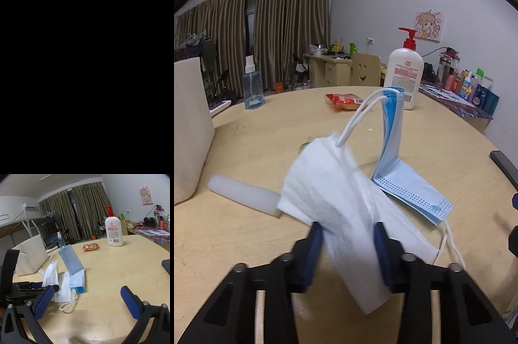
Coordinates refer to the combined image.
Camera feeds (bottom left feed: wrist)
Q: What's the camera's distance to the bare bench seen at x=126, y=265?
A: 22.1 centimeters
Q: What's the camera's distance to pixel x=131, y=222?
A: 137.1 centimeters
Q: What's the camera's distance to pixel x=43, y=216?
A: 234.5 centimeters
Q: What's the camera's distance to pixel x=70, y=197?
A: 290.4 centimeters
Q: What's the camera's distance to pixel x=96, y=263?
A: 27.1 centimeters
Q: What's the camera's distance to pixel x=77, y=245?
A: 51.7 centimeters
